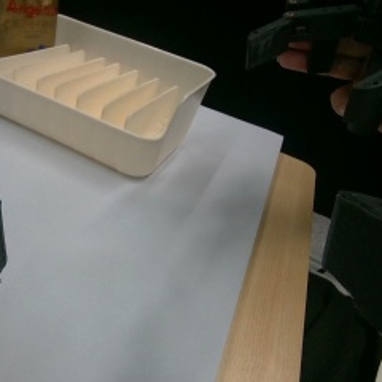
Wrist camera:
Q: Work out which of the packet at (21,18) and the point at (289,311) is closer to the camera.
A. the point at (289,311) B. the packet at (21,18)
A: A
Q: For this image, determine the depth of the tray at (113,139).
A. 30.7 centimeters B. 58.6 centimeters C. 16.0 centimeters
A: A
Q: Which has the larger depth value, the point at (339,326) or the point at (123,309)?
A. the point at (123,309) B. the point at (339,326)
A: B
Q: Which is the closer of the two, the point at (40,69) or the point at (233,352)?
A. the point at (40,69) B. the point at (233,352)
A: B
